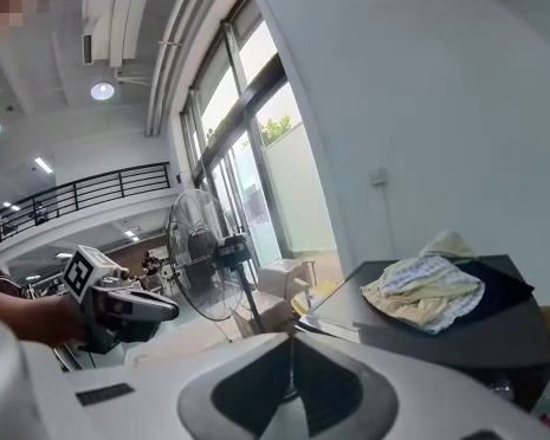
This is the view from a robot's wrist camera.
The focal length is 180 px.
Prompt: So how far away from us is point (161, 165) in this picture?
A. 2.7m
B. 4.9m
Response: B

Prompt: So how far away from us is point (159, 350) in this picture?
A. 0.2m
B. 1.8m
C. 0.9m
D. 0.4m
Response: B

Prompt: So how far away from us is point (275, 131) in this picture?
A. 1.4m
B. 0.9m
C. 1.9m
Response: C

Prompt: So how far away from us is point (405, 299) in this picture? No need to be exact.
Response: 0.3m

Prompt: So how far away from us is point (309, 121) in this picture?
A. 2.2m
B. 1.1m
Response: B

Prompt: So how far away from us is point (290, 277) in this picture?
A. 0.3m
B. 0.9m
C. 0.5m
D. 1.5m
Response: D

